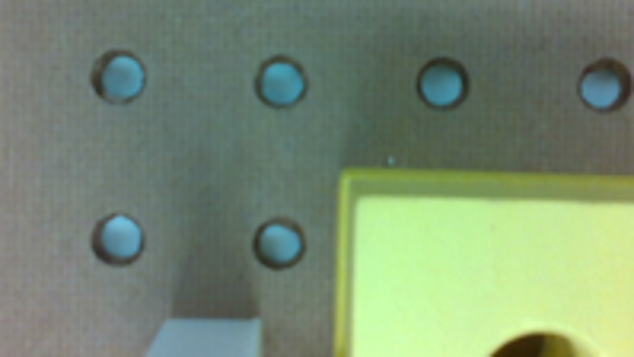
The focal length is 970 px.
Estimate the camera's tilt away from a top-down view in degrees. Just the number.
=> 7
